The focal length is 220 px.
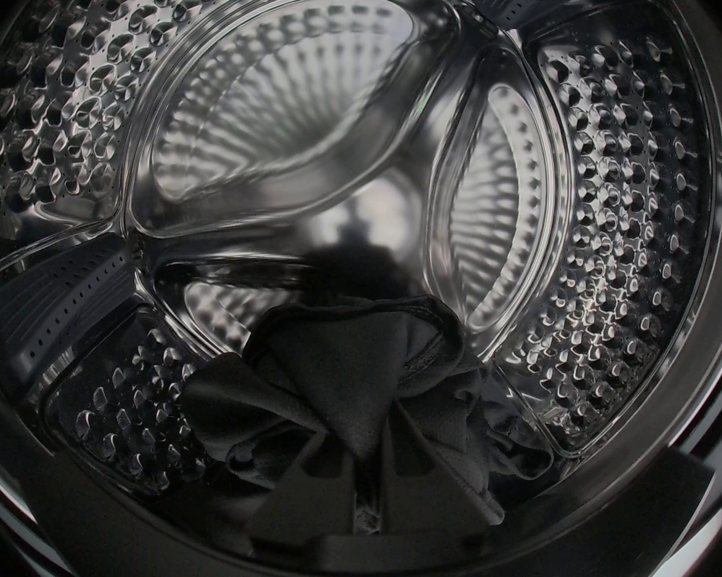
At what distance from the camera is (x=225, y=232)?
0.159m

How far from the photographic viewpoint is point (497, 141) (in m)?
0.175

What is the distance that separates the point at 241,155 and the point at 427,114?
0.148 m

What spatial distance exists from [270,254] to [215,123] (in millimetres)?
126

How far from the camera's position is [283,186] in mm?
145

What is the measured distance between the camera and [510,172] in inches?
7.57

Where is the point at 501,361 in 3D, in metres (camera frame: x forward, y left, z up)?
(0.265, -0.197, -0.105)

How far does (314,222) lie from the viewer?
0.496ft

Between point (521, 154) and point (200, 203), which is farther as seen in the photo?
point (521, 154)

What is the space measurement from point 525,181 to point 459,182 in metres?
0.122

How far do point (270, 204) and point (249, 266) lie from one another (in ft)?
0.189

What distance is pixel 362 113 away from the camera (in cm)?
12.9

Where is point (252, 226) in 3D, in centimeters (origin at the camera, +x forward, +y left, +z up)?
(15.5, 8.5, 4.8)

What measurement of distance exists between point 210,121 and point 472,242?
0.900 ft

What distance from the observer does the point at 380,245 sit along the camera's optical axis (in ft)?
0.525

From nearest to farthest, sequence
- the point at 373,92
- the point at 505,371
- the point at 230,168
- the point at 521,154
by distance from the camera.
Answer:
the point at 373,92 → the point at 230,168 → the point at 521,154 → the point at 505,371

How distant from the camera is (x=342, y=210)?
14.8cm

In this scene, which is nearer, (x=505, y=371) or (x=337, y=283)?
(x=337, y=283)

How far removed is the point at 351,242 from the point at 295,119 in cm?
10.6

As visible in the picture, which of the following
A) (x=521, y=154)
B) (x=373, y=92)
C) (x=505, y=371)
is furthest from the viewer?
(x=505, y=371)

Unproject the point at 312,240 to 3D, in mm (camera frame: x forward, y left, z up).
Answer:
(157, 36, 36)

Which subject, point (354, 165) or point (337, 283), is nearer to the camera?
point (354, 165)

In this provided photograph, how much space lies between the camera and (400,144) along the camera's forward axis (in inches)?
5.22
